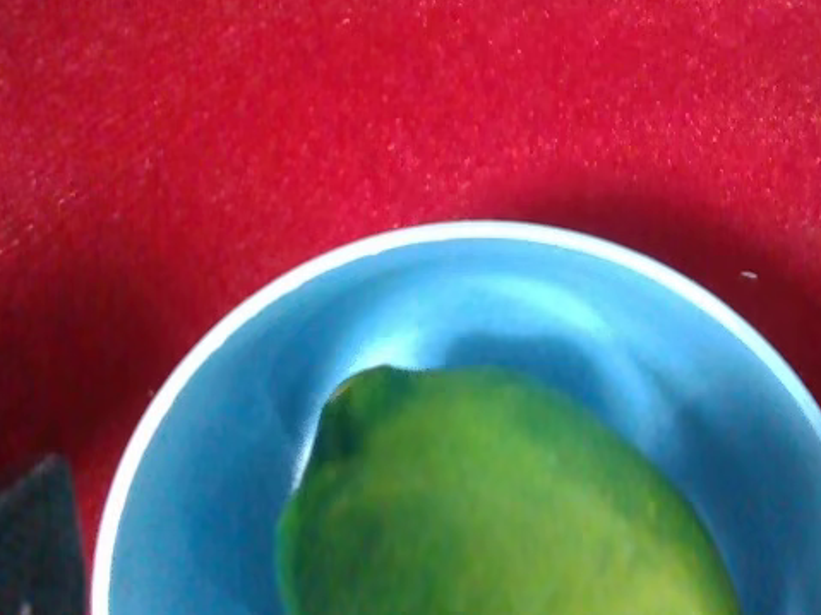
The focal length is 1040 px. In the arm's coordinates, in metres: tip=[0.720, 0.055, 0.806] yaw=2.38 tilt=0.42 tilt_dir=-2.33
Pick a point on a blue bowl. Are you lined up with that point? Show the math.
Blue bowl: pixel (573, 310)
Spot straight below the gripper: (507, 478)
Offset right in the image ≈ 0.014 m
Offset up in the image ≈ 0.022 m
Image right, in the arm's axes = (cos(yaw), sin(yaw)) = (cos(2.38), sin(2.38)) = (-0.724, 0.690)
Image up, in the arm's axes = (-sin(yaw), cos(yaw)) = (-0.690, -0.724)
Move = offset right × image right + offset up × image up = 0.014 × (-0.724, 0.690) + 0.022 × (-0.690, -0.724) = (-0.025, -0.006) m
Target = tip + move = (0.720, 0.055) + (-0.025, -0.006) = (0.695, 0.049) m
Length of the move = √((-0.025)² + (-0.006)²) = 0.026 m
Lined up (within 0.02 m)? 0.026 ≥ 0.02, so no
